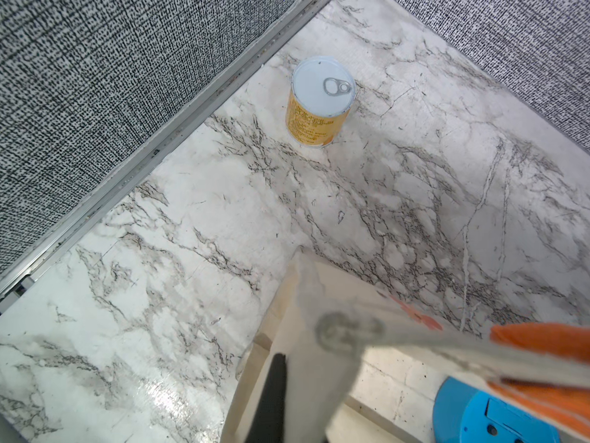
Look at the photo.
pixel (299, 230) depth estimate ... 298 millimeters
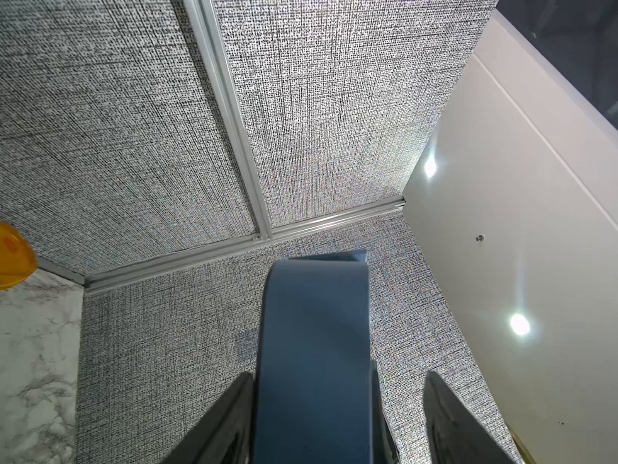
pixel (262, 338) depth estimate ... 91 millimeters
